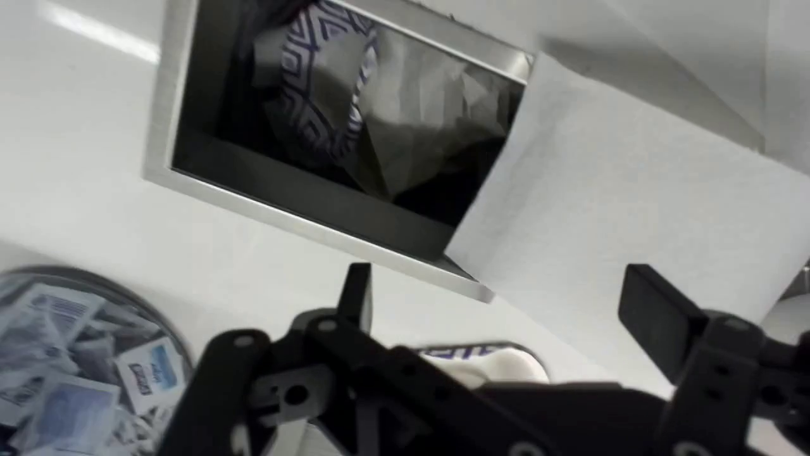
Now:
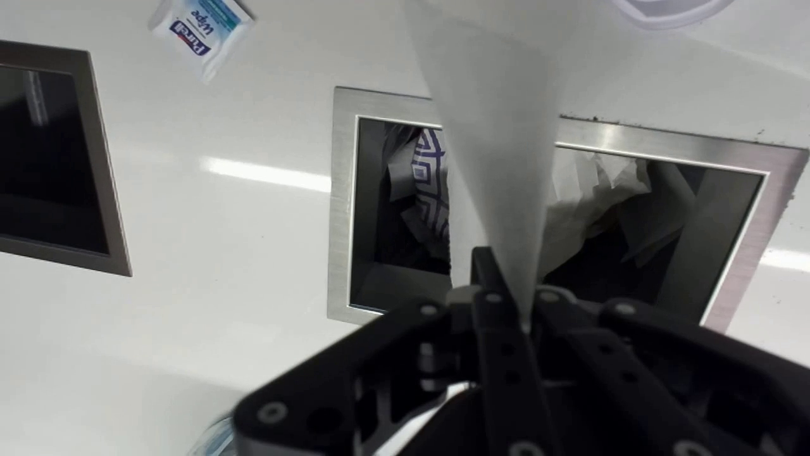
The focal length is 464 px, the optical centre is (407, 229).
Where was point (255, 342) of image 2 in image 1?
[50, 197]
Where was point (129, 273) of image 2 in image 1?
out of view
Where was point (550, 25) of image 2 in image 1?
out of view
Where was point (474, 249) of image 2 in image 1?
moved
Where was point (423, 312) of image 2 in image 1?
on the gripper
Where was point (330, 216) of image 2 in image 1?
[157, 60]
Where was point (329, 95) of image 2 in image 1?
out of view
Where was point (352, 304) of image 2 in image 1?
[174, 167]
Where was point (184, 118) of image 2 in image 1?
out of view
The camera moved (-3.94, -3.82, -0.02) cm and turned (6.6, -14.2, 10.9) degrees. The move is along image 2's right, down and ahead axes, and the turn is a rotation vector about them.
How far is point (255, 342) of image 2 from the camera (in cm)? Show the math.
In image 1: (50, 197)
Lens distortion: small
Without the rotation = (50, 197) rotated by (-6.6, 14.2, -10.9) degrees = (210, 300)
Shift in x = 210 - 255 = -45 px
Pixels from centre = 210 - 407 = -197 px
Depth = (focal length * move right - pixels from centre * move ahead) / shift = (464 * (-3.94) - (-197) * (-0.02)) / (-45) = (-1828.16 - 3.94) / (-45) = -1832.1 / (-45) = 40.7 cm
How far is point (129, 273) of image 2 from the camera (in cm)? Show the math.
In image 1: out of view, so can't triangulate
Depth by eye ≈ 40.8 cm
